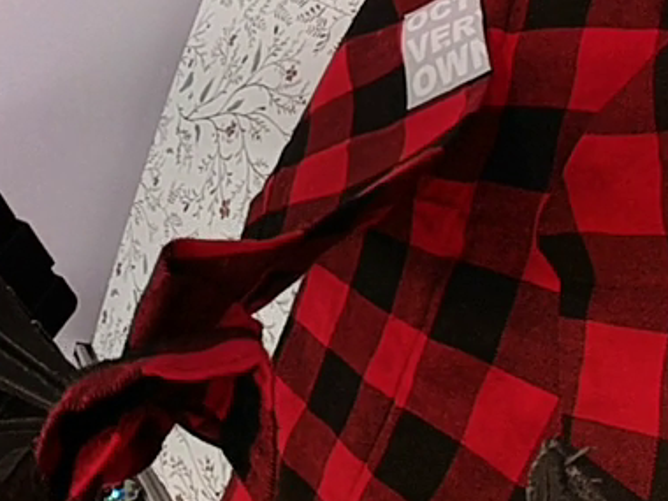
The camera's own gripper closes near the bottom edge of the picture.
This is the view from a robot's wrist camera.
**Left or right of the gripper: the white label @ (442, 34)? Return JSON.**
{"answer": "right"}

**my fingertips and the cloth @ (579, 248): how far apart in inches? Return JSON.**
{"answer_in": 6.8}

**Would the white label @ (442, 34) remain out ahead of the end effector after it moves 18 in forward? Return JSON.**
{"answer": false}

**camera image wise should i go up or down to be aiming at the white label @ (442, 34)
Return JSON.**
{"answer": "up"}

